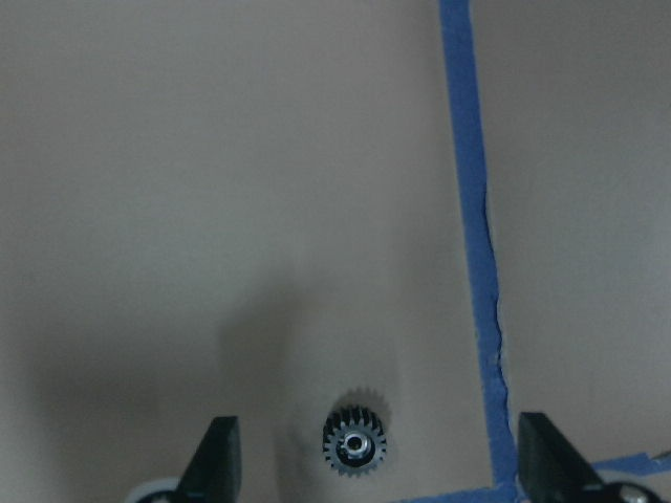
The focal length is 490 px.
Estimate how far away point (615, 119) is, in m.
0.172
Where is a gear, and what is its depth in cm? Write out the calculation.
Position in the image: (354, 440)
Edges: (344, 407), (362, 473)
Span in pixels = sqrt((362 - 344)**2 + (473 - 407)**2) = 68 px
True span ~ 2.6 cm
Depth = focal length * true span / span in pixels = 490 * 2.6 / 68 = 18.7 cm
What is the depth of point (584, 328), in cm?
18.5
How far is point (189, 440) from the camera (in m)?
0.184
